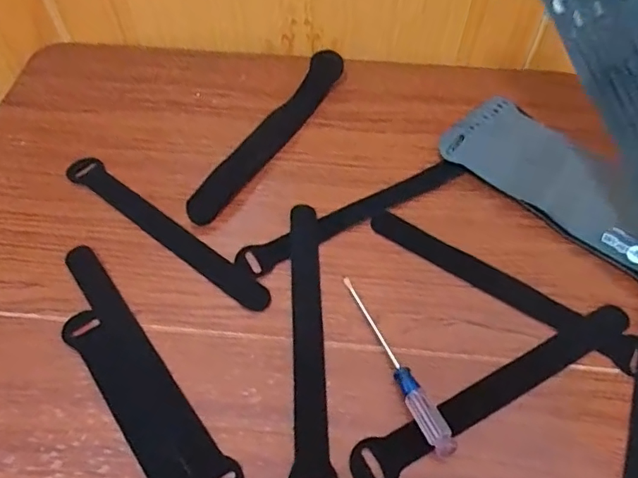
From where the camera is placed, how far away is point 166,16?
489 millimetres

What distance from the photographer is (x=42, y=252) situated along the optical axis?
359 millimetres

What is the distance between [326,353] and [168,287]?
0.382 ft

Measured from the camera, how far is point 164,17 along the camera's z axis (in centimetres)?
49.0

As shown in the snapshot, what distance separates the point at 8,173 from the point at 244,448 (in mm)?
279

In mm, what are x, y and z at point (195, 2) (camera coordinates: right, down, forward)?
(-114, -218, 479)

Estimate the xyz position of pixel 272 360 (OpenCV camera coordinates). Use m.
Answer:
(-0.029, 0.075, 0.321)

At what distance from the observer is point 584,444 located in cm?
29.4

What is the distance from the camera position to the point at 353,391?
1.006ft

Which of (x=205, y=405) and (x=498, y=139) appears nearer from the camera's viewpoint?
(x=205, y=405)

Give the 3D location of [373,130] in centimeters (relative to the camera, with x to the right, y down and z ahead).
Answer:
(4.5, -9.1, 43.4)

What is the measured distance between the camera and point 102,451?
11.38 inches

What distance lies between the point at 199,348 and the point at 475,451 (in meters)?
0.174

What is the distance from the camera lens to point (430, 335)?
0.327 metres

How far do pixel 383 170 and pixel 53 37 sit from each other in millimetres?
367

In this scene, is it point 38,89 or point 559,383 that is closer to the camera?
point 559,383

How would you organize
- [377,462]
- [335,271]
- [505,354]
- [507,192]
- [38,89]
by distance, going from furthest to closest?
[38,89] > [507,192] > [335,271] > [505,354] > [377,462]

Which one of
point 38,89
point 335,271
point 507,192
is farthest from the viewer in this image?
point 38,89

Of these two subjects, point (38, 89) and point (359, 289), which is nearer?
point (359, 289)

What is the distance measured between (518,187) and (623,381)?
0.497ft

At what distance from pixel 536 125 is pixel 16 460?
1.359 ft

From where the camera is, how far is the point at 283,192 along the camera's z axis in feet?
1.292

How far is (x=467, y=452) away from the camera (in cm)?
28.8
